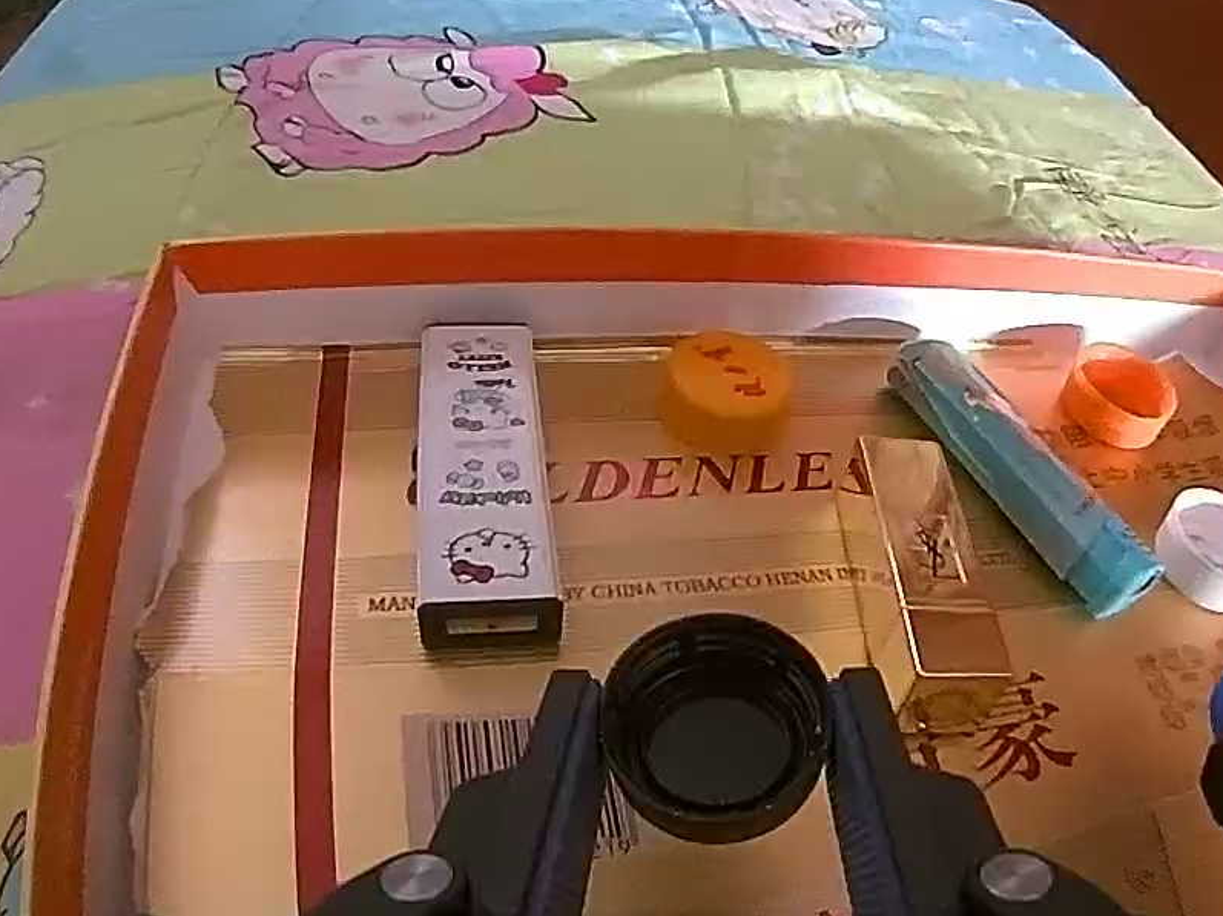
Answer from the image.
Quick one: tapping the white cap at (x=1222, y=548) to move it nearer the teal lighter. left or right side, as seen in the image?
Right
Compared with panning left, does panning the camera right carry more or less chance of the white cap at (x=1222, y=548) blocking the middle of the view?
More
